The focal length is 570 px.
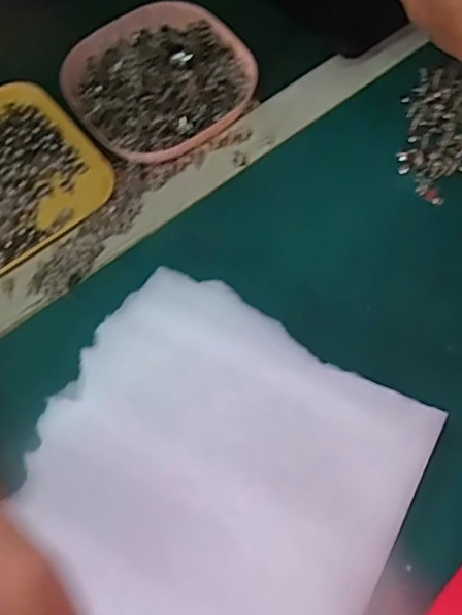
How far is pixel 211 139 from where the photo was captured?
0.45m

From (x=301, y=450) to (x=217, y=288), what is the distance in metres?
0.12

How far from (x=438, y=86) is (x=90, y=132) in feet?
0.89

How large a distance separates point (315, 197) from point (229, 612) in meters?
0.28

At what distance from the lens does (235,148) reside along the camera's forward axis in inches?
17.39

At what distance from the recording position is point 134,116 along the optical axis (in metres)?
0.44

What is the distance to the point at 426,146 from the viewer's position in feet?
1.44

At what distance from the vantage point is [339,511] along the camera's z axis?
1.100ft

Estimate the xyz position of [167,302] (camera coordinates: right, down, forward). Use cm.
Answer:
(-4.3, -0.3, 38.4)

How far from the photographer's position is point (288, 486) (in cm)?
34.2

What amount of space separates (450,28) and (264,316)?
0.21m

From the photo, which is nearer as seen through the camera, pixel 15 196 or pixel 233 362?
pixel 233 362

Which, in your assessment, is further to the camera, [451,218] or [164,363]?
[451,218]

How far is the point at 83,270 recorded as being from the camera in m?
0.40

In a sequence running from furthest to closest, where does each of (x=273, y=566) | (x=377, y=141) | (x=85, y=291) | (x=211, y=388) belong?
(x=377, y=141)
(x=85, y=291)
(x=211, y=388)
(x=273, y=566)

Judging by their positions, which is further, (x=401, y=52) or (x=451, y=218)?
(x=401, y=52)

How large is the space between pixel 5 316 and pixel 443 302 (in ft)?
0.98

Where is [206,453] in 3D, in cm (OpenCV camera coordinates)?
(-1.5, 9.0, 35.0)

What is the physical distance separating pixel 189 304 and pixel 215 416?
7.7 centimetres

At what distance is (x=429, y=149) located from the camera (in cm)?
43.7

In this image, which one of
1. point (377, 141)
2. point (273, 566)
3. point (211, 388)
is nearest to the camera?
point (273, 566)

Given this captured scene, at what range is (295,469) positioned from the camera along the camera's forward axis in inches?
13.61

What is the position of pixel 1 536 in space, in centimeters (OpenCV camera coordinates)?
(-7.2, 7.1, 17.5)
